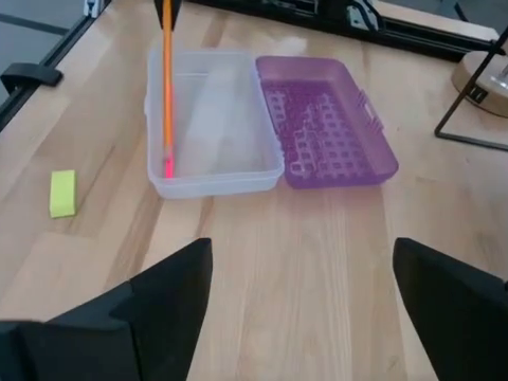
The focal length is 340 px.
- Give me the fingertip distance to the yellow eraser.
- 28.7 cm.
